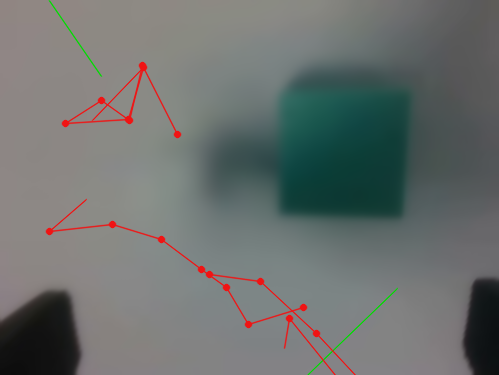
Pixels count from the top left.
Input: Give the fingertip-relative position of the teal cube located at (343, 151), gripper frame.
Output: 2.6cm to the right / 2.8cm up / 4.6cm forward
